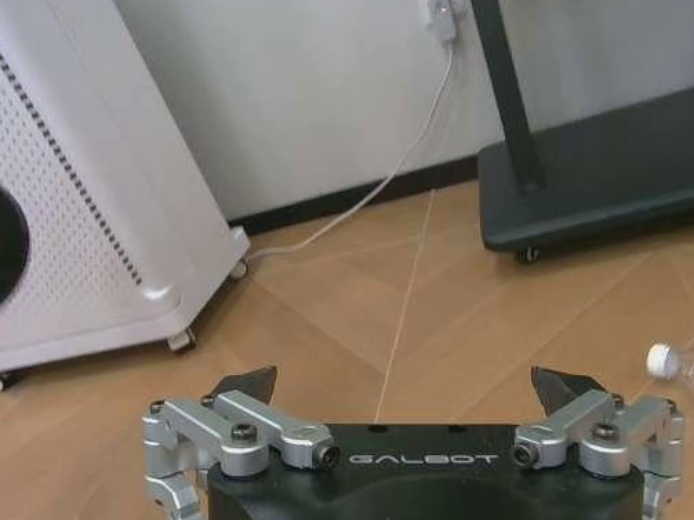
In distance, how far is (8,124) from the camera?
0.82m

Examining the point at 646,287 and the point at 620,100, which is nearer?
the point at 646,287

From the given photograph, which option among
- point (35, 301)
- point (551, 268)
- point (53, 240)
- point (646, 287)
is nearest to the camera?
point (646, 287)

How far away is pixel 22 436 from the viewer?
979 millimetres

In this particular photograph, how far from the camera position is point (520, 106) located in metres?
0.83

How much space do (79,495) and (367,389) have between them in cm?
43.0

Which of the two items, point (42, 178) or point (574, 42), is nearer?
point (42, 178)

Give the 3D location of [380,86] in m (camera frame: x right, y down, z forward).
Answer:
(0.074, -0.385, 1.186)

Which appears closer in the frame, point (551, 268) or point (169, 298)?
point (551, 268)

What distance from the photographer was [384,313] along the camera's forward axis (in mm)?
890

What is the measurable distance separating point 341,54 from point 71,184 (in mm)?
619

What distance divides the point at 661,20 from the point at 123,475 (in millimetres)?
1205

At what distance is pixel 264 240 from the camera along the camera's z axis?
1.39 m

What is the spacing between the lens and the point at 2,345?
1.08 m

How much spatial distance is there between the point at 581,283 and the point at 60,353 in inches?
37.07

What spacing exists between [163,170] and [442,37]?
60.3 centimetres

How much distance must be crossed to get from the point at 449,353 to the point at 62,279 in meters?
0.67

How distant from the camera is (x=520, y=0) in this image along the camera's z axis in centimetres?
102.7

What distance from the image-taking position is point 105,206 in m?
0.88

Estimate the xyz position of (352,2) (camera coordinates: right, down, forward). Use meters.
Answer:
(0.012, -0.537, 1.112)

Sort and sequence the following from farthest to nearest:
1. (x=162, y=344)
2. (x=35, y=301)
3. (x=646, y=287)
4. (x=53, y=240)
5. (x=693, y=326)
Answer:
(x=162, y=344) > (x=35, y=301) > (x=53, y=240) > (x=646, y=287) > (x=693, y=326)

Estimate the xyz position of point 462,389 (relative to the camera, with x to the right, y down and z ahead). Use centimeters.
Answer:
(14.5, 16.2, 66.9)

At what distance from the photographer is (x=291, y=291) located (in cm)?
109.5
